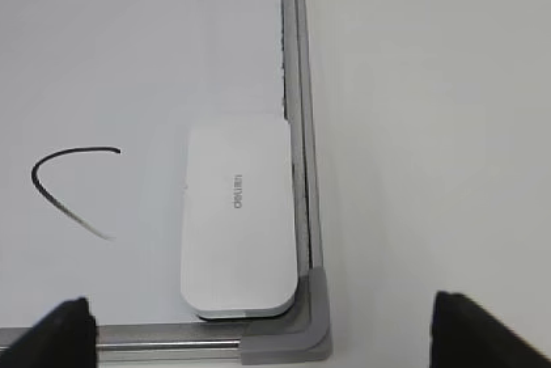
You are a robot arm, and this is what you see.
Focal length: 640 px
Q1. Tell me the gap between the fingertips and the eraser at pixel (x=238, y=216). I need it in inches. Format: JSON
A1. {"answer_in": 10.0}

